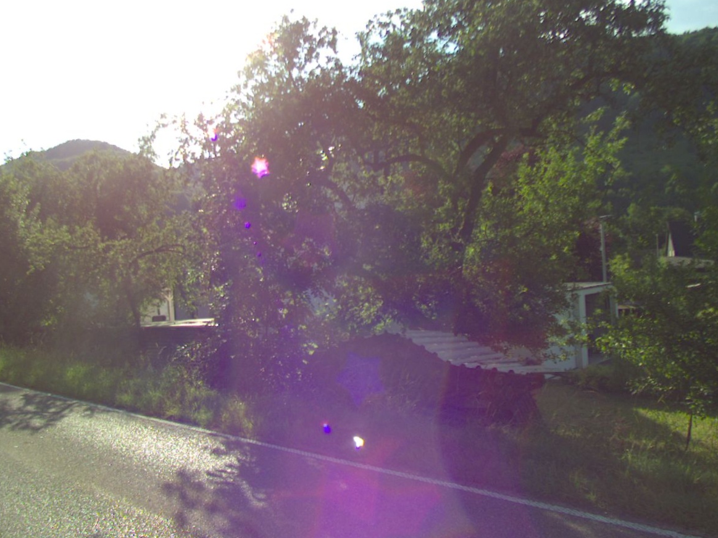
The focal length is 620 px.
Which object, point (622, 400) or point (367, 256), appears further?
point (622, 400)

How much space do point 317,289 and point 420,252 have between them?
1.93m

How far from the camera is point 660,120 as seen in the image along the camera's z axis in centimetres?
840

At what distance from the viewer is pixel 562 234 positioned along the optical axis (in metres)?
11.5

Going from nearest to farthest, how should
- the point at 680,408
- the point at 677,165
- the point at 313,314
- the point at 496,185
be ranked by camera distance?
the point at 677,165
the point at 313,314
the point at 496,185
the point at 680,408

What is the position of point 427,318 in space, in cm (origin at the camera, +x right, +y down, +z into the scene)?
(120, 86, 1139)

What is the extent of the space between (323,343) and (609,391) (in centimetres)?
819

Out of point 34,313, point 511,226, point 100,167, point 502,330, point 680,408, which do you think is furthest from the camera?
point 100,167

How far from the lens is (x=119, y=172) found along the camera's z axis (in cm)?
1952

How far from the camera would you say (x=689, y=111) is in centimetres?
906

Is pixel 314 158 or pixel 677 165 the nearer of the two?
pixel 677 165

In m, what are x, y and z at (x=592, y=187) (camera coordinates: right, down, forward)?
(4.10, -1.41, 11.78)

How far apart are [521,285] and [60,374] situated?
296 inches

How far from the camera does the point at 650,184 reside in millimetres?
6218

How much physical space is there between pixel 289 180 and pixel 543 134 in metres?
3.61

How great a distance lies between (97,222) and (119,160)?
2218mm

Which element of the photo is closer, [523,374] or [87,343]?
[523,374]

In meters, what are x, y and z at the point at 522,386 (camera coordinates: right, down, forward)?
(1.98, 1.41, 7.99)

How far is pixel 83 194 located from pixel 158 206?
2.80 metres

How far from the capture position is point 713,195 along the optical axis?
632 centimetres

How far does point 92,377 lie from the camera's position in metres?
8.68

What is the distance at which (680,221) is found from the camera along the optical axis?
282 ft

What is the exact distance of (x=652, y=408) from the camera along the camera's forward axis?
13.3 m
